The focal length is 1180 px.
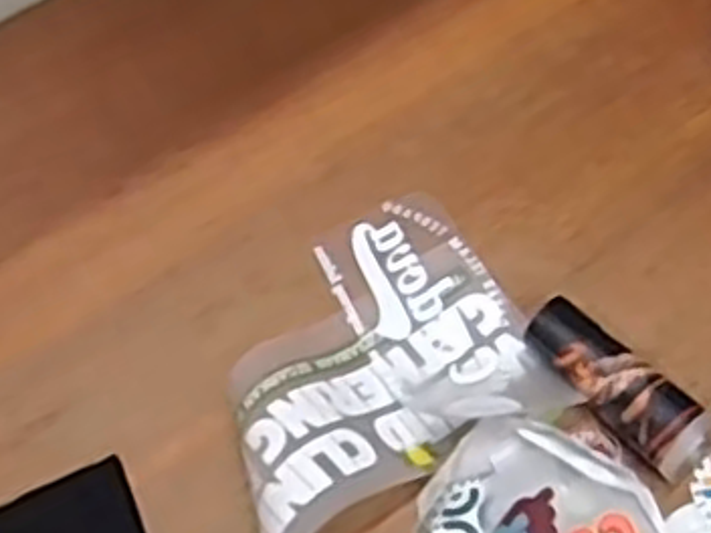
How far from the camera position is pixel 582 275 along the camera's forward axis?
0.873m

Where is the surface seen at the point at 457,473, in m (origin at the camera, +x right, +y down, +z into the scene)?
(0.068, 0.136, 0.789)

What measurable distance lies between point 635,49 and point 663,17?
4.5 centimetres

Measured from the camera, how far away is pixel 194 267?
90.1cm

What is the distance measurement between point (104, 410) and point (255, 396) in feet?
0.376

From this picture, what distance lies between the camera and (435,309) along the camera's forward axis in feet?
2.848

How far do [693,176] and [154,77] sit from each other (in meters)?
0.449

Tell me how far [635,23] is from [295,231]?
1.112ft

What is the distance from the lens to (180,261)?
90.4 cm

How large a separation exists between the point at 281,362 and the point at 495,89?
0.952 feet

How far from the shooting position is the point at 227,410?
2.758 ft

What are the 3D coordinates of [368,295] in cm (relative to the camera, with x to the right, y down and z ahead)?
(1.1, 2.1, 87.9)

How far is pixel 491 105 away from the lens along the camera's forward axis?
3.119ft

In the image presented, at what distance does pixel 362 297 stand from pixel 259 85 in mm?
224

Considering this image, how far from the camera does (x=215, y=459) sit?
0.826 metres

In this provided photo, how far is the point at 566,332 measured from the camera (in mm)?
813

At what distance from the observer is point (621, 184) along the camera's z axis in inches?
35.56

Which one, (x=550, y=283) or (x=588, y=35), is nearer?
(x=550, y=283)

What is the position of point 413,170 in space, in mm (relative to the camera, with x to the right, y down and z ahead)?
(46, -76, 928)

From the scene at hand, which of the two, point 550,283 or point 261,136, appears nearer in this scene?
point 550,283
